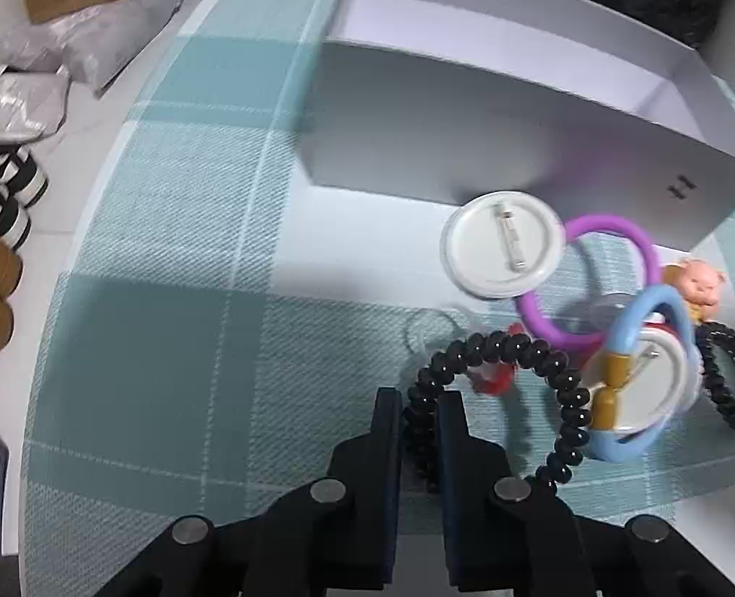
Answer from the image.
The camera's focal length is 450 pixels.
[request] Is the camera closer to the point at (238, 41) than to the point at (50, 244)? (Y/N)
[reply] Y
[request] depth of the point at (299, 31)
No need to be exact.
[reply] about 21 centimeters
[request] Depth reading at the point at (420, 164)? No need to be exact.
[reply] about 15 centimeters
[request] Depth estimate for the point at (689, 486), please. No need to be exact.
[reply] about 12 centimeters
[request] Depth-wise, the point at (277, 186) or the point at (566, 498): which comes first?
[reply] the point at (566, 498)
